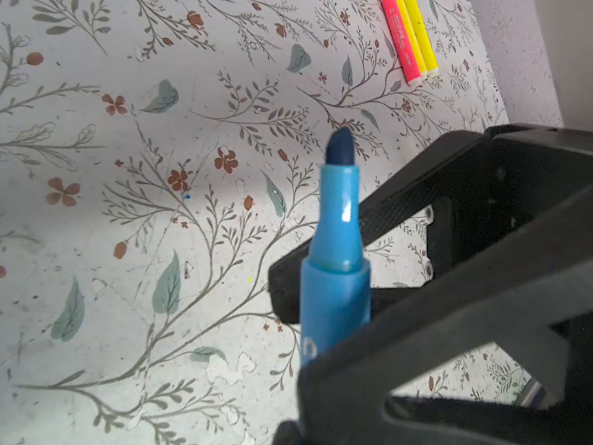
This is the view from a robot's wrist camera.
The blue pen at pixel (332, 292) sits 80 mm from the camera.
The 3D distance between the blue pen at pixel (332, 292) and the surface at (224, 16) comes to 268 mm.
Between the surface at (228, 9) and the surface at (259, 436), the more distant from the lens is the surface at (228, 9).
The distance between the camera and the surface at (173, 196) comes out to 237 mm.
